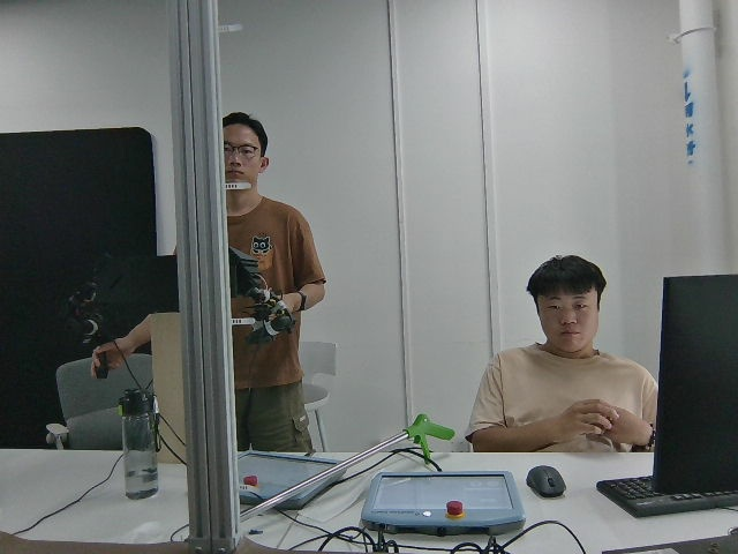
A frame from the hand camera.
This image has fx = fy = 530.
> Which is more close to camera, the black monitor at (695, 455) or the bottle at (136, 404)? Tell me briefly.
Closer: the black monitor
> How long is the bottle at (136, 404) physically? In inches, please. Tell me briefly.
Estimated 10 inches.
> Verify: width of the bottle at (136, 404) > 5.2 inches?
No
